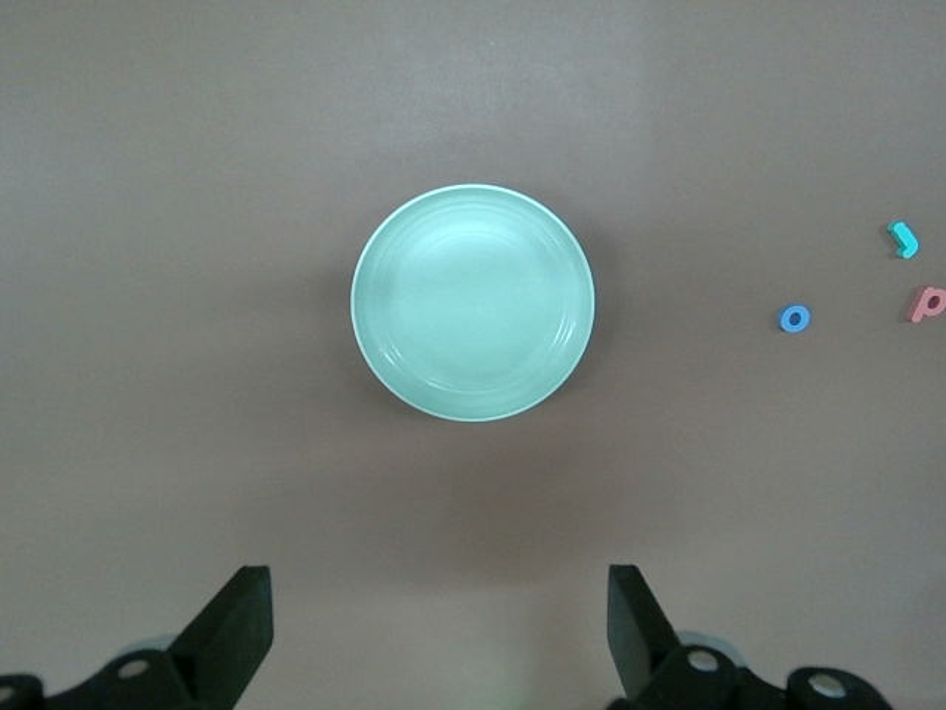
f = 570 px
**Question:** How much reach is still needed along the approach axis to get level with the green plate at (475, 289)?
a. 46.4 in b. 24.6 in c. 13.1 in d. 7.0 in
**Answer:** c.

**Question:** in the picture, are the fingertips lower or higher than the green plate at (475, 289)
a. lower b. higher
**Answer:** a.

